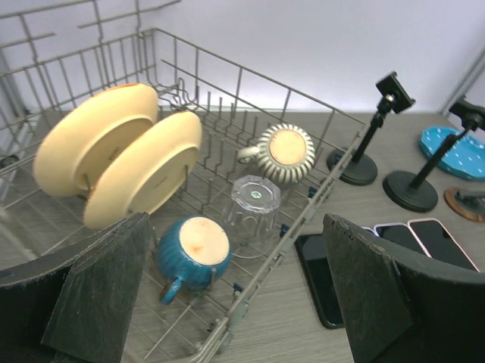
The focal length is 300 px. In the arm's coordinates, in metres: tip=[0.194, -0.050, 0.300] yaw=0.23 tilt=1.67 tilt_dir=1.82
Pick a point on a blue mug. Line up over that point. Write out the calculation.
Blue mug: at (194, 247)
Where the gripper would land: (211, 337)
Gap right in the image ≈ -0.027 m
Gap up in the image ≈ 0.088 m
Image right, in the arm's axes = (cos(yaw), sin(yaw)) = (cos(0.23), sin(0.23)) = (0.974, 0.228)
Image up, in the arm's axes = (-sin(yaw), cos(yaw)) = (-0.228, 0.974)
Move = gap right · image right + gap up · image up = -0.027 · (0.974, 0.228) + 0.088 · (-0.228, 0.974) = (-0.046, 0.080) m
Target = tip + move = (0.194, -0.050) + (-0.046, 0.080) = (0.148, 0.030) m
Distance to move = √((-0.046)² + 0.080²) = 0.092 m
Lined up before moving (within 0.02 m)? 0.092 ≥ 0.02, so no
